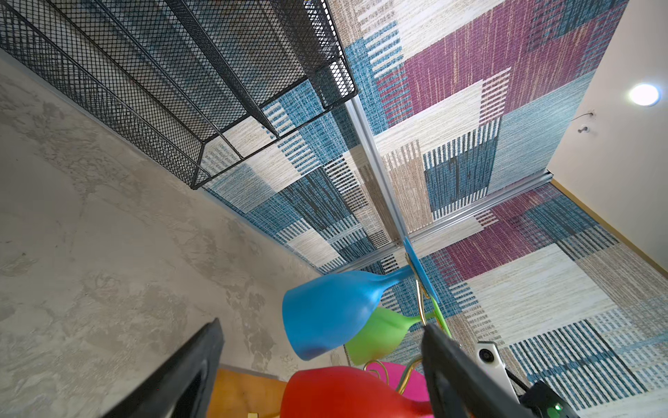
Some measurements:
estimated depth of the point at [415, 134]: 605 mm
the point at [286, 156]-the point at [188, 302] closer to camera: the point at [188, 302]
sensor-to-point at [170, 329] distance: 334 mm
the point at [557, 252] camera distance: 769 mm
farther from camera (the point at [95, 249] vs the point at [445, 59]): the point at [445, 59]
the point at [95, 249] distance from the point at [445, 59]: 657 mm
